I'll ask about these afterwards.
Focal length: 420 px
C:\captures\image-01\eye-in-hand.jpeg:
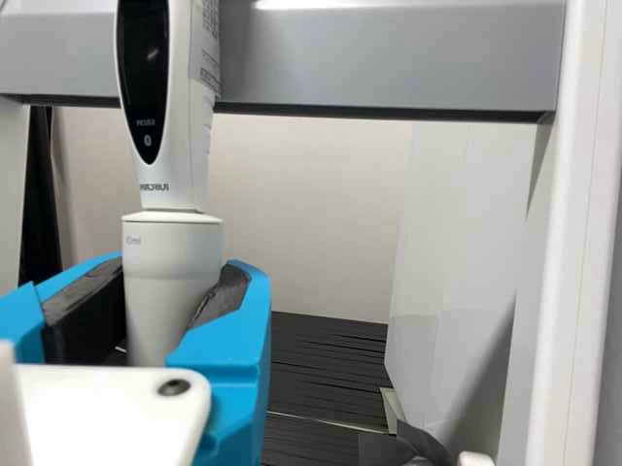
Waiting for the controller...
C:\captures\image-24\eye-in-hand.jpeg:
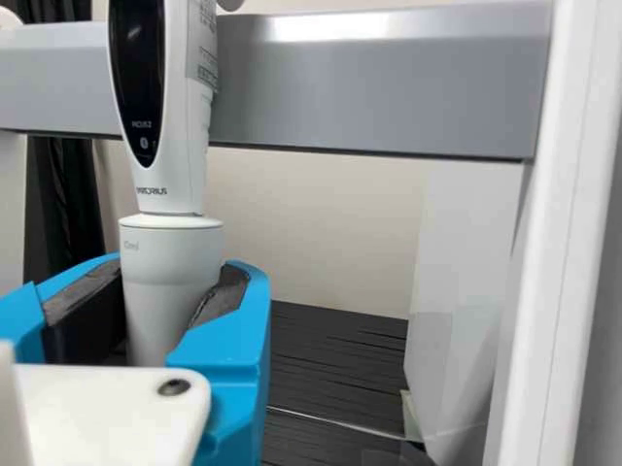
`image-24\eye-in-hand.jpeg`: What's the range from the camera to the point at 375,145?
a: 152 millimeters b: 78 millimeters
a
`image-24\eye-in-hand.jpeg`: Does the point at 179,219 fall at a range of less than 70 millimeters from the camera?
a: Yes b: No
b
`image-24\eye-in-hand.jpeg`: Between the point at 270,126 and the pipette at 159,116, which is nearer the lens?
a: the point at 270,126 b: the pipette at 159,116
b
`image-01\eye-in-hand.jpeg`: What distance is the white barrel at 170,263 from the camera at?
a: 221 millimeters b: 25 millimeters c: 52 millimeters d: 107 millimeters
d
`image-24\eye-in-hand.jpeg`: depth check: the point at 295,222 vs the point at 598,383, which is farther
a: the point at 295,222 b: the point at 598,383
a
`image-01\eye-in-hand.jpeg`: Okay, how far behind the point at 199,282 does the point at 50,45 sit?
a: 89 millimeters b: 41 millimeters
a
